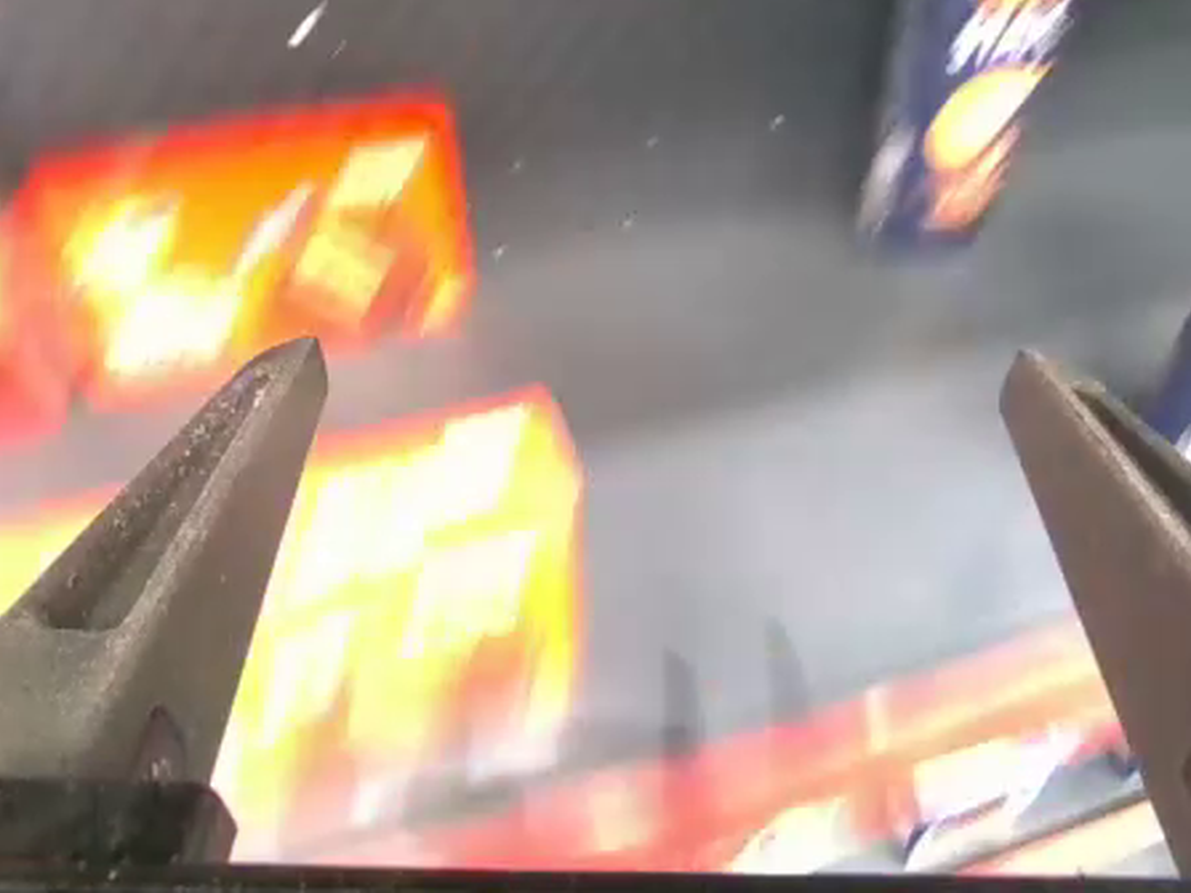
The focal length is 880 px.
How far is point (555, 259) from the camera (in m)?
0.469
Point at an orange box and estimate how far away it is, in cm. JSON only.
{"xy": [249, 230], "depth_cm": 37.9}
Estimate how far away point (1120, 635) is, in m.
0.092
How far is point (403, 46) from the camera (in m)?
0.387
